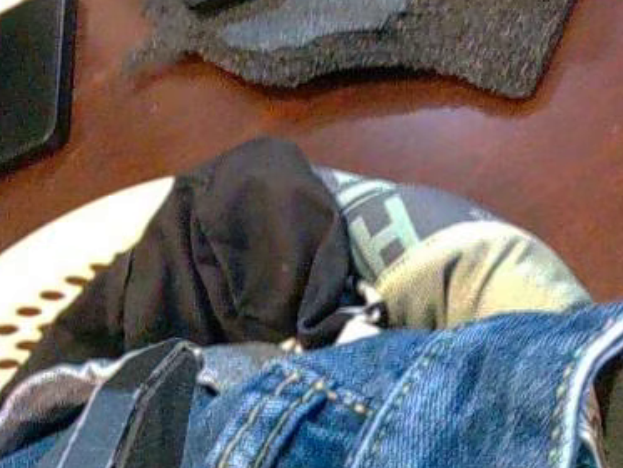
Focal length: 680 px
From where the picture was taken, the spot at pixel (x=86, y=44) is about 46.7 cm away.
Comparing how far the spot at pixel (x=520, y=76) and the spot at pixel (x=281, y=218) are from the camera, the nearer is the spot at pixel (x=281, y=218).
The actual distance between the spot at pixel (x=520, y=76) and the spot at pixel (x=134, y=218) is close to 16.0 cm.
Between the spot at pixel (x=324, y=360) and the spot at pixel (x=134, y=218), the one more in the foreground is the spot at pixel (x=324, y=360).
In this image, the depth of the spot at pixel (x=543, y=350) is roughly 10.3 cm.
